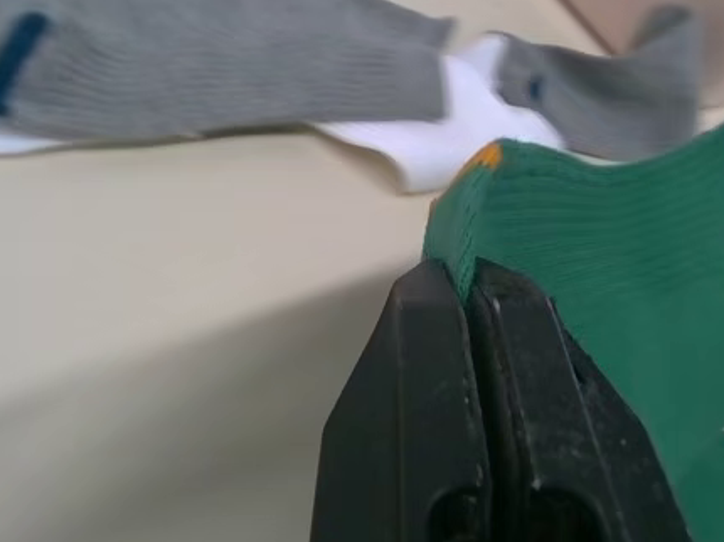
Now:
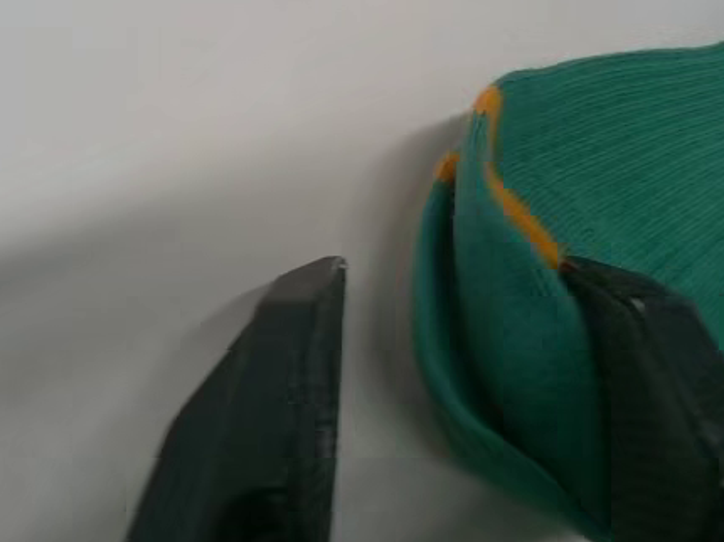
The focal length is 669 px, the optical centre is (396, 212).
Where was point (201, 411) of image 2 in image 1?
on the gripper
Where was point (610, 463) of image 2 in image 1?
on the gripper
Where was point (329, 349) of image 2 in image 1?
on the gripper
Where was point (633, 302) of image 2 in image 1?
on the gripper
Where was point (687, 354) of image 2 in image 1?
on the gripper
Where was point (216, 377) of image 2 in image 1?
on the gripper
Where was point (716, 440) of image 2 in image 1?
on the gripper
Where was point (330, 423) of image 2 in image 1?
on the gripper
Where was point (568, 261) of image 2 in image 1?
on the gripper
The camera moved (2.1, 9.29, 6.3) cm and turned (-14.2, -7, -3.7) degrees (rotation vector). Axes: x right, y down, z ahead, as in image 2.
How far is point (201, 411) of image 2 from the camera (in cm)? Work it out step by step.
In image 1: it moves with the camera, so can't triangulate
Depth by eye ≈ 6.7 cm
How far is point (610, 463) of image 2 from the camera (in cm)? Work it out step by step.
In image 1: it moves with the camera, so can't triangulate
Depth by eye ≈ 7.8 cm
